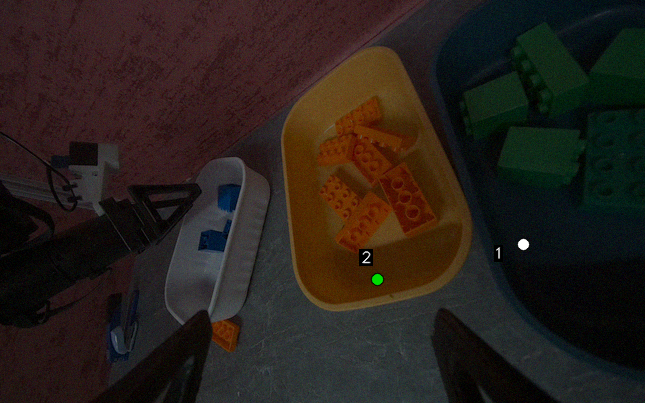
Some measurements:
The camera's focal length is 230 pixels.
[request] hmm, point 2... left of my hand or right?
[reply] Right.
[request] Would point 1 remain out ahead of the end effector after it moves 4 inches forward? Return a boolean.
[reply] False
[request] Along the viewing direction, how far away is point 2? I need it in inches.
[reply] 9.4 inches.
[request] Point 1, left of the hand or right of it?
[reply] Right.
